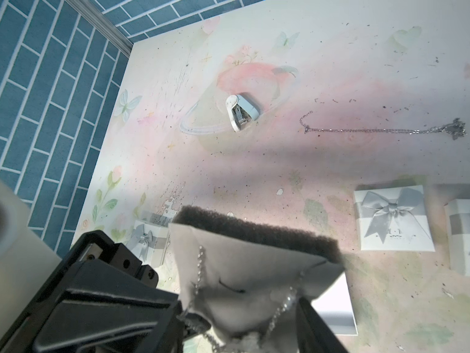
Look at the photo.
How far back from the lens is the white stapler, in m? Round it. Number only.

0.40

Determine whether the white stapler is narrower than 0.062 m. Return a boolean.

true

